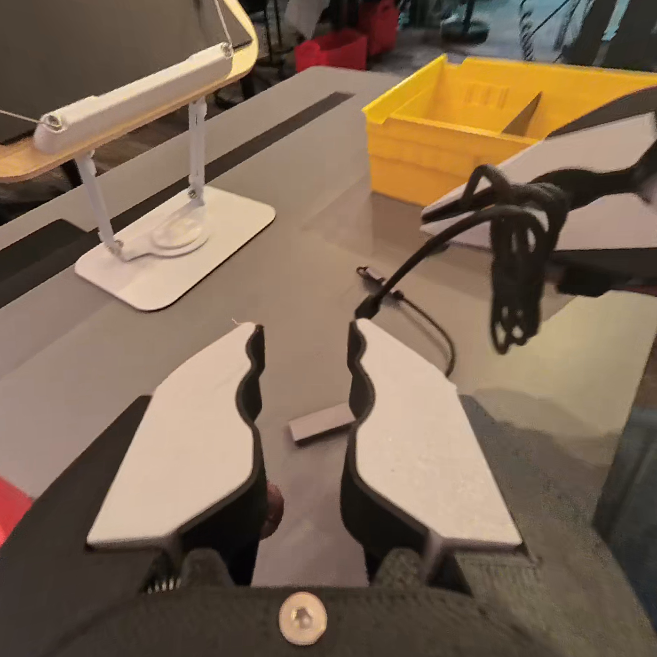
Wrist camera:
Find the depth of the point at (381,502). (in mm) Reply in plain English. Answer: The range from the camera to the point at (381,502) is 66 millimetres.
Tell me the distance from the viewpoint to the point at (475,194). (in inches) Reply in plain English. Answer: Seen from the camera, the point at (475,194) lies at a depth of 7.9 inches.
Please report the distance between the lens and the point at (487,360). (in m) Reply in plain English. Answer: The distance from the camera to the point at (487,360) is 0.341 metres.
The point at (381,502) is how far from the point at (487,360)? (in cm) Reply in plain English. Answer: The segment joining the point at (487,360) and the point at (381,502) has a length of 30.4 centimetres.
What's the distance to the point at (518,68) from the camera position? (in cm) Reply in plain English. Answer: From where the picture was taken, the point at (518,68) is about 53.4 centimetres away.
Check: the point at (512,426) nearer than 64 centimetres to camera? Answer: yes
